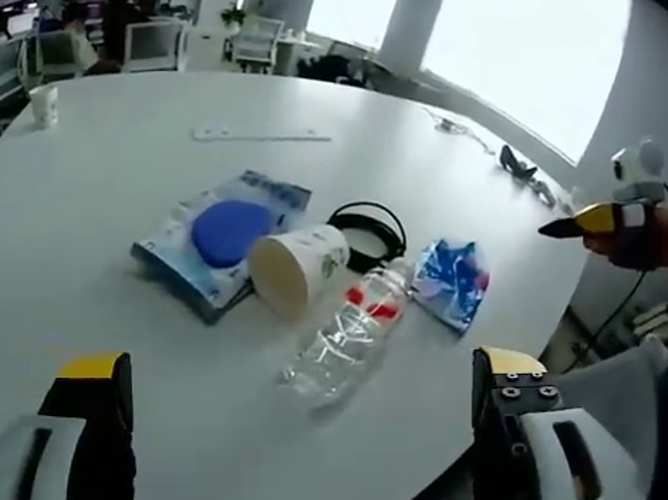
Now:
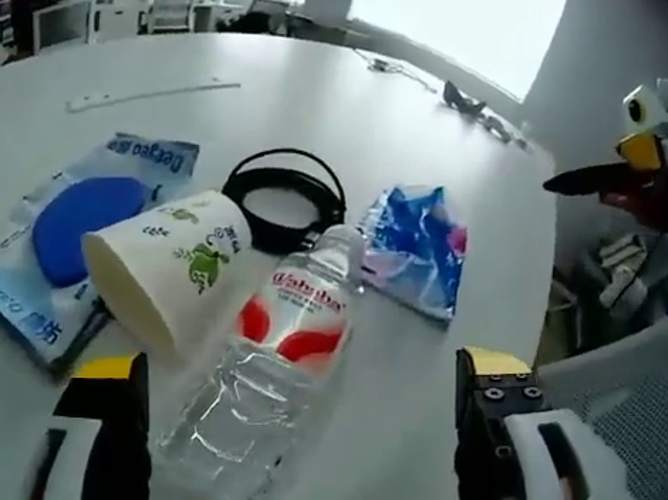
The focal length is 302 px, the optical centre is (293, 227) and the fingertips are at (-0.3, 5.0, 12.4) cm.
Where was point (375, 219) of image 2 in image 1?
[425, 259]
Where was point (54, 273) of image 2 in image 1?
[214, 258]
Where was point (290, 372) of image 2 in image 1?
[369, 334]
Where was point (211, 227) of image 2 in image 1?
[332, 246]
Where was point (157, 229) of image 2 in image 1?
[305, 241]
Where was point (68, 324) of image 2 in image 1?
[226, 290]
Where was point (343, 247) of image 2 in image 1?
[402, 271]
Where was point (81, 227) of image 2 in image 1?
[232, 233]
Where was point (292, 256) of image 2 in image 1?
[372, 270]
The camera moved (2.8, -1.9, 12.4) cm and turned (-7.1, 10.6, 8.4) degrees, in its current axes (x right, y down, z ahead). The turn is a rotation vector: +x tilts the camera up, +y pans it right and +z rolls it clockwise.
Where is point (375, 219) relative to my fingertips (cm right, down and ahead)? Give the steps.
In image 1: (425, 259)
Lens distortion: too large to triangulate
Depth ≈ 27.3 cm
Right of the camera ≈ 7.7 cm
Down from the camera ≈ -0.8 cm
Offset = (right, down, depth) − fingertips = (7.7, -0.8, 27.3) − (-0.3, 5.0, 12.4) = (8.0, -5.8, 14.9) cm
If I closed now, would that point be between the fingertips? no
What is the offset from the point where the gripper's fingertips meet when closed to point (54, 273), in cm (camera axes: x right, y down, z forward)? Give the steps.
In image 1: (214, 258)
Lens distortion: too large to triangulate
Depth ≈ 14.7 cm
Right of the camera ≈ -15.3 cm
Down from the camera ≈ 2.9 cm
Offset = (right, down, depth) − fingertips = (-15.3, 2.9, 14.7) − (-0.3, 5.0, 12.4) = (-15.0, -2.1, 2.3) cm
If I closed now, would that point be between the fingertips? no
